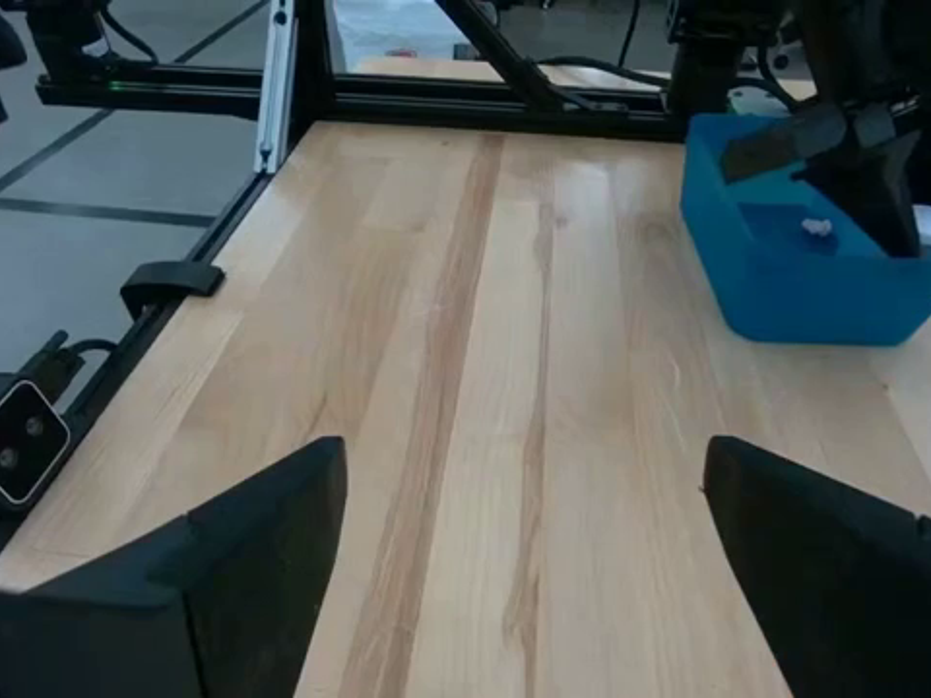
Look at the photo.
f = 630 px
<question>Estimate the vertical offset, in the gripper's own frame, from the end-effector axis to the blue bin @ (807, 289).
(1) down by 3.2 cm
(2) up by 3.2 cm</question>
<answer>(1)</answer>
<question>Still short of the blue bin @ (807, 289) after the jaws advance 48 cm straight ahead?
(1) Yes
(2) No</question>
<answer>(2)</answer>
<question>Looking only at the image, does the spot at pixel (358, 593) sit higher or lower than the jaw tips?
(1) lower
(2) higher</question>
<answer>(1)</answer>
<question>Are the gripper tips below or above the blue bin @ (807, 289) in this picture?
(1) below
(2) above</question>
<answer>(1)</answer>
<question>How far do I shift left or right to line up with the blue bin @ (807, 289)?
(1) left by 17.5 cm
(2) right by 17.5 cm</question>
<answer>(2)</answer>
